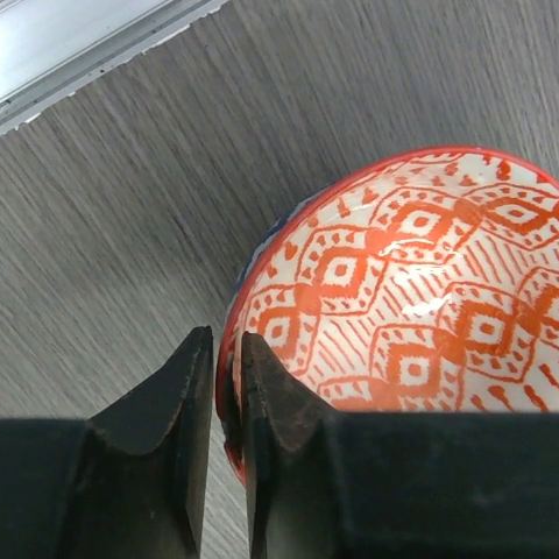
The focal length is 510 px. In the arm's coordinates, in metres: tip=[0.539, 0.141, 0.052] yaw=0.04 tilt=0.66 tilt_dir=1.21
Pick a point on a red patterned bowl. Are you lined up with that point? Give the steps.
Red patterned bowl: pixel (423, 294)
Where the gripper would land if lowered straight down: (202, 312)
Offset right in the image ~ 0.064 m
Offset up in the image ~ 0.011 m
Image right, in the arm's axes = (cos(yaw), sin(yaw)) = (cos(0.04), sin(0.04)) = (0.999, 0.040)
Image up, in the arm's axes = (-sin(yaw), cos(yaw)) = (-0.040, 0.999)
Move = offset right * image right + offset up * image up = 0.064 * (0.999, 0.040) + 0.011 * (-0.040, 0.999) = (0.063, 0.014) m
Target = tip + move = (0.539, 0.141) + (0.063, 0.014) = (0.602, 0.155) m
Length of the move = sqrt(0.063**2 + 0.014**2) = 0.065 m
Lined up (within 0.02 m)? 0.065 >= 0.02, so no
